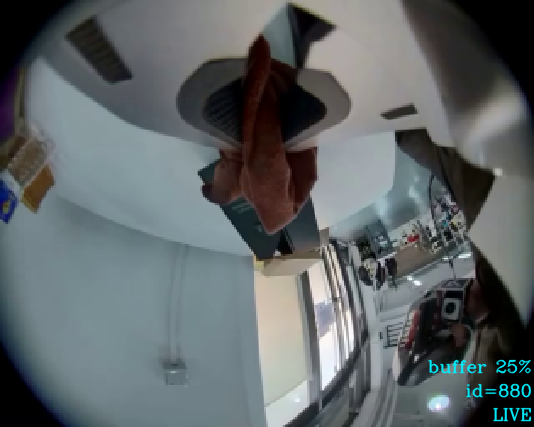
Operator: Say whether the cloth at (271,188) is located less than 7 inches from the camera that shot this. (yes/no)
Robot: Yes.
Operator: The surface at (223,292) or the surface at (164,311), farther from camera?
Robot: surface at (223,292)
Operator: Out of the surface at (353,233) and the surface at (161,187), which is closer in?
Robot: surface at (161,187)
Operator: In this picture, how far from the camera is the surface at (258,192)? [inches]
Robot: 3.7
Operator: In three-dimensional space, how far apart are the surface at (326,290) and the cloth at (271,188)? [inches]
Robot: 80.4
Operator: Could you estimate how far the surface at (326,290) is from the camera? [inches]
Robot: 61.2
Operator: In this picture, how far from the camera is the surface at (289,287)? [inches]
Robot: 46.7
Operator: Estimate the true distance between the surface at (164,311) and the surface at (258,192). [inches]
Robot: 21.5
